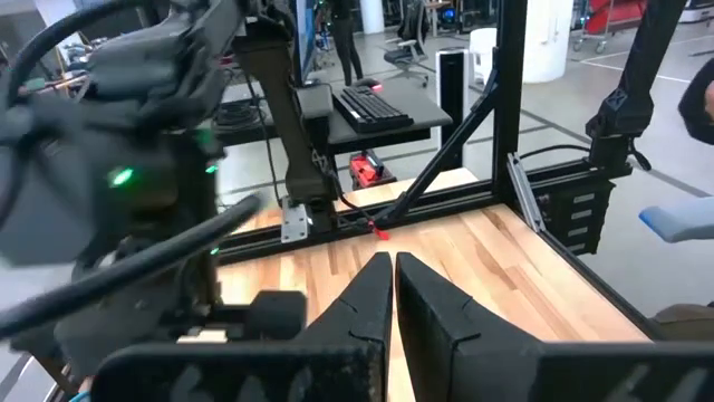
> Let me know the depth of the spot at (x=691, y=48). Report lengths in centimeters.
The spot at (x=691, y=48) sits about 475.4cm away.
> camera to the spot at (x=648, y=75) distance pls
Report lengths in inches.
The camera is 24.1in from the spot at (x=648, y=75).
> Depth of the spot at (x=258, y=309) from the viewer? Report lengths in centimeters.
The spot at (x=258, y=309) sits about 24.2cm away.
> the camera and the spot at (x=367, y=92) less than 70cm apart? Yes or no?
no
